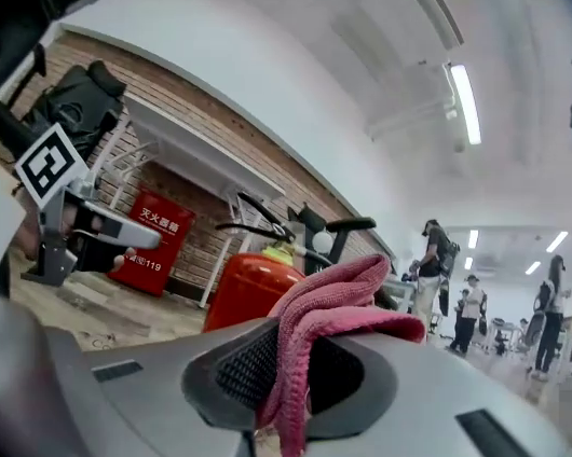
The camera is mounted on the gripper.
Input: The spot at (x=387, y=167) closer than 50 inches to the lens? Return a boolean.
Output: False
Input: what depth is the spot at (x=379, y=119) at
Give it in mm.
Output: 2125 millimetres
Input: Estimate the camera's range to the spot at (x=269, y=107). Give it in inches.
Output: 50.2 inches
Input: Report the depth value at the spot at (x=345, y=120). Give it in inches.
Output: 74.0 inches
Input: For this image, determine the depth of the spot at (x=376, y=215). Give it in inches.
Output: 84.6 inches
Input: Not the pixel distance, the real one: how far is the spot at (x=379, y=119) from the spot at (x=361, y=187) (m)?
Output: 1.339 metres
